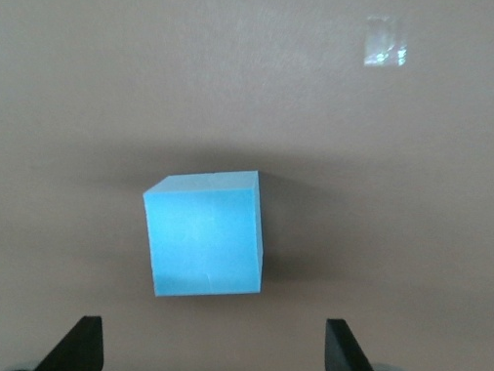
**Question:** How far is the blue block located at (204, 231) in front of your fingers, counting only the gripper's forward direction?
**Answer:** Approximately 0.040m.

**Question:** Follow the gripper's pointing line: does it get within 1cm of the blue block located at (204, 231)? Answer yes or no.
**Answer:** no

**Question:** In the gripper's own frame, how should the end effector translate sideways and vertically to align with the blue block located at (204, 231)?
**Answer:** Left: 0.008m, then up: 0.033m.

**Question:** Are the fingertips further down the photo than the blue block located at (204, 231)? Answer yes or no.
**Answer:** Yes.

